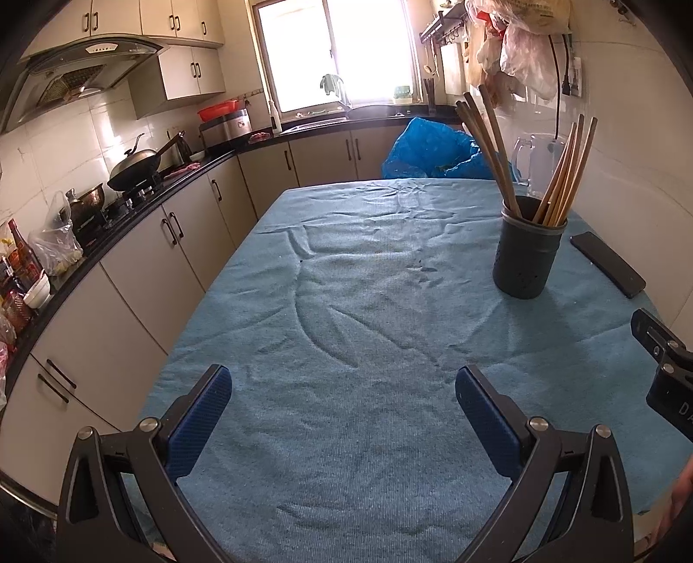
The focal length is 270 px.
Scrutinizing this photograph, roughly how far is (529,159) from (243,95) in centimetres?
207.8

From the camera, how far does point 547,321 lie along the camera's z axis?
0.236 m

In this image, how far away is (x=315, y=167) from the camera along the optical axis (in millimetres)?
1477

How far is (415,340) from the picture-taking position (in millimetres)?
254

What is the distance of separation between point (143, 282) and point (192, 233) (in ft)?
1.254

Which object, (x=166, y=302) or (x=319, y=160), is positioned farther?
(x=319, y=160)

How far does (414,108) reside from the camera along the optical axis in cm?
156.4

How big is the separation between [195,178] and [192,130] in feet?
3.303

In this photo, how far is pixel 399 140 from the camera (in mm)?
734

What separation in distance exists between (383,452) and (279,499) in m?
0.090

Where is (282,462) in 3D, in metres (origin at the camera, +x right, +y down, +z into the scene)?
(-0.049, 0.137, 0.175)

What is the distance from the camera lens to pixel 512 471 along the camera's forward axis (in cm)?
5.5

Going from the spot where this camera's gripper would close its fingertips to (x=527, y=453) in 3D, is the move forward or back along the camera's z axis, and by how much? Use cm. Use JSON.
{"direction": "back", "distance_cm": 7.7}

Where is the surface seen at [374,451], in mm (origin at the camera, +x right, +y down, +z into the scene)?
(23, 124, 176)

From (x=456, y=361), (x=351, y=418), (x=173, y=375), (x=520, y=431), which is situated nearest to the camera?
(x=520, y=431)

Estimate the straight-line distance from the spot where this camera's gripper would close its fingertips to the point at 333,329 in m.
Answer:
0.150

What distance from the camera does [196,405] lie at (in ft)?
0.260

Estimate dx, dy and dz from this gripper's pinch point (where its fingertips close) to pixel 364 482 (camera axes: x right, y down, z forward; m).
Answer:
(0.015, 0.106, 0.027)

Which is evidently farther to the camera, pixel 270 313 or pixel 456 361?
pixel 270 313

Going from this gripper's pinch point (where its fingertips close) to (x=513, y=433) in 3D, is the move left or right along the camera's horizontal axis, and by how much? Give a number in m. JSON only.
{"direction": "right", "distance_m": 0.053}

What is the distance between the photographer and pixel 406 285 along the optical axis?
0.316 m

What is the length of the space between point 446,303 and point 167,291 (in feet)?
3.496

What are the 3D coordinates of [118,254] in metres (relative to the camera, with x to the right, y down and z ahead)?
(-0.781, -0.121, 0.670)

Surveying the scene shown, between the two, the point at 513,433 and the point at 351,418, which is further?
the point at 351,418

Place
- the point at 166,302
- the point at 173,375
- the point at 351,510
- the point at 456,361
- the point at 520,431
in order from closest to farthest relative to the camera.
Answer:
the point at 520,431
the point at 351,510
the point at 456,361
the point at 173,375
the point at 166,302

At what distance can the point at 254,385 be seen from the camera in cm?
23.6

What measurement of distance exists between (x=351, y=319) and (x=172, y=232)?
1.032 meters
